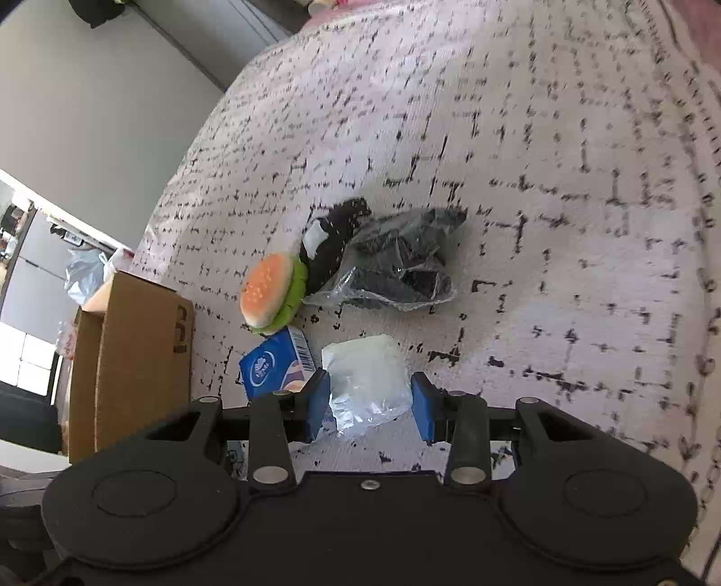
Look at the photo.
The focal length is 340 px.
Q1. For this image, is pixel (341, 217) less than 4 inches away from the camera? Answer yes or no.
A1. No

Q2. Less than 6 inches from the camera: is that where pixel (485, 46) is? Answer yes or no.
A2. No

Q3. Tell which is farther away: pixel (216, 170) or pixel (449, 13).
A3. pixel (216, 170)

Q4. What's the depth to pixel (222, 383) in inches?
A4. 10.2

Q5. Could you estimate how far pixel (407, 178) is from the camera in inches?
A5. 8.9

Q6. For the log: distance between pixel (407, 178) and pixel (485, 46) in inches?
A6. 7.0

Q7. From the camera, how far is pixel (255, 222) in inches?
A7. 12.4

